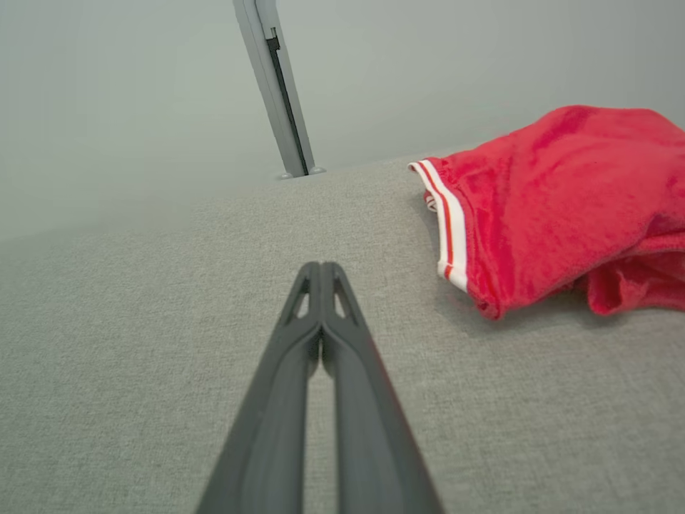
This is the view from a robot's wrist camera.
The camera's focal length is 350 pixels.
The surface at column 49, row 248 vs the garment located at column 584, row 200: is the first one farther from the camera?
Yes
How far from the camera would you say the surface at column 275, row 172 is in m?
0.720 m
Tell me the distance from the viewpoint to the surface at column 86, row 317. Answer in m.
0.276 m
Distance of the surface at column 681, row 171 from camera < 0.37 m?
Yes
